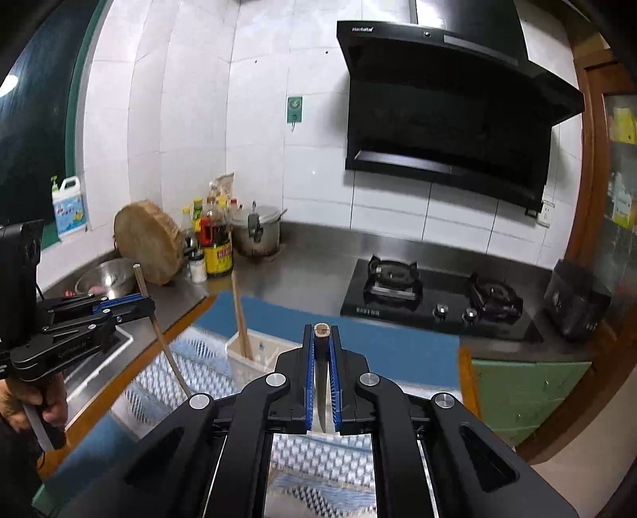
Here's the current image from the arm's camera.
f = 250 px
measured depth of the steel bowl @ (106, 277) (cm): 70
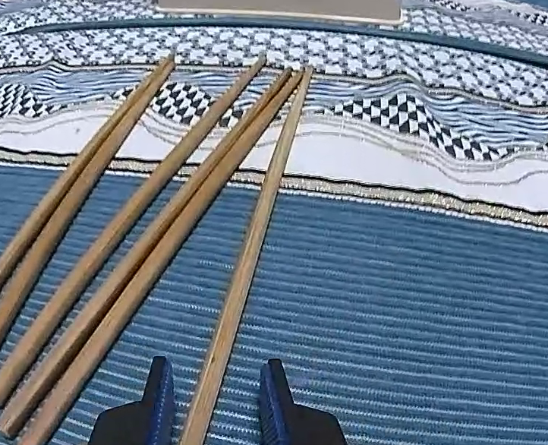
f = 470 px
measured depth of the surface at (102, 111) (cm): 25
